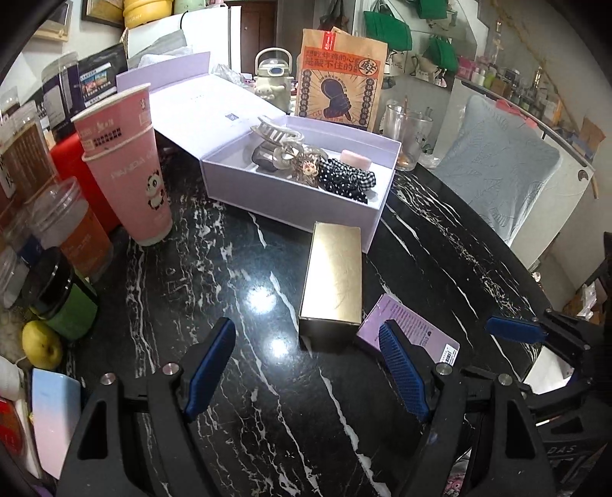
Q1. How long do you think the gold box @ 333,279 is?
Options: 4.1 inches | 13.7 inches | 7.5 inches
A1. 4.1 inches

Q2. Width across the gold box @ 333,279, please.
Options: 1.7 inches | 0.5 inches | 0.9 inches | 3.1 inches
A2. 1.7 inches

Q3. How far away from the viewer does the gold box @ 333,279 sit?
Options: 6.9 inches | 2.0 inches | 3.0 inches | 4.5 inches
A3. 6.9 inches

Q4. Guess how far the lilac carton @ 415,333 is from the lens.
Options: 3.6 inches | 6.9 inches
A4. 6.9 inches

